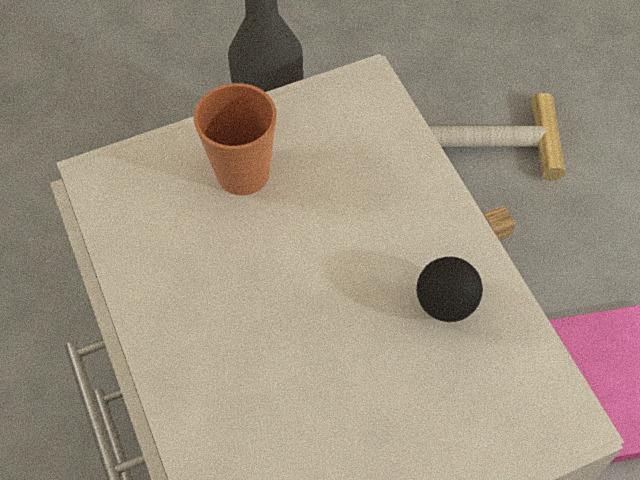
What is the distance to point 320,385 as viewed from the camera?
2.342 ft

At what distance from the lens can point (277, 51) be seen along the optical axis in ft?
2.97

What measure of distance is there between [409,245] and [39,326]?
1.443 feet

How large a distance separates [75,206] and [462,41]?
602 mm

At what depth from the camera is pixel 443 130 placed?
108.7 cm

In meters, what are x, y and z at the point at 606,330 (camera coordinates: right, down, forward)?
(0.297, 0.094, 0.959)

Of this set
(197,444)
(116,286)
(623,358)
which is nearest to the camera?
(197,444)

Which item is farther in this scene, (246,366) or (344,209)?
(344,209)

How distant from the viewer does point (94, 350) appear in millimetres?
792

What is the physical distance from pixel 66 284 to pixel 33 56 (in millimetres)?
342

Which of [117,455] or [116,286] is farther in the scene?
[117,455]

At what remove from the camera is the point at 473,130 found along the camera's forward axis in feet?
3.57

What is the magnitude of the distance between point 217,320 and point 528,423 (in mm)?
255

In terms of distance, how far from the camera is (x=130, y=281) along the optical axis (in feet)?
2.50

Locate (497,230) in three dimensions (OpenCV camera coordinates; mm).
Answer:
(195, -10, 1016)

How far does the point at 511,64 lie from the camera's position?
117.2cm

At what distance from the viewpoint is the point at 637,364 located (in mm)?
939
